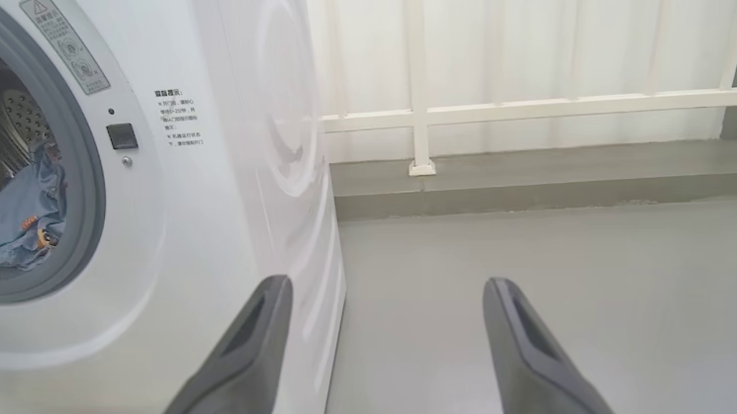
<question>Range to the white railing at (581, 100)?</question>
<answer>Around 135.0 centimetres.</answer>
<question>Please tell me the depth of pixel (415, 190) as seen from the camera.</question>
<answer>Somewhere near 129.0 centimetres.</answer>
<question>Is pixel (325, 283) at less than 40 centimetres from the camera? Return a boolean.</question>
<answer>False</answer>
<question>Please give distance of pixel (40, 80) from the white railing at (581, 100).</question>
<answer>127.9 centimetres or so.</answer>
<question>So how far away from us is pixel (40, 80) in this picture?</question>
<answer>Close to 41.5 centimetres.</answer>
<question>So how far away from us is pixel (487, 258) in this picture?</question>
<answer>It's roughly 109.4 centimetres from the lens.</answer>
